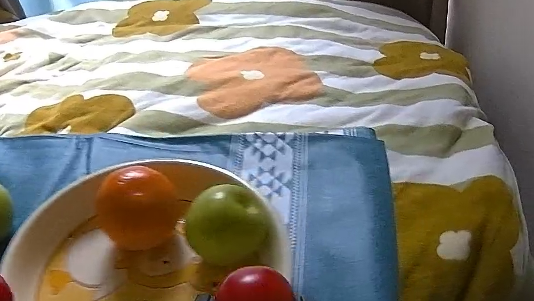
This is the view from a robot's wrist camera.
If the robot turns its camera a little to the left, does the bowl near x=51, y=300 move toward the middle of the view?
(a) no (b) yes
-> b
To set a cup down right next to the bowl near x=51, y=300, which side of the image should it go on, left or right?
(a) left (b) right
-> a
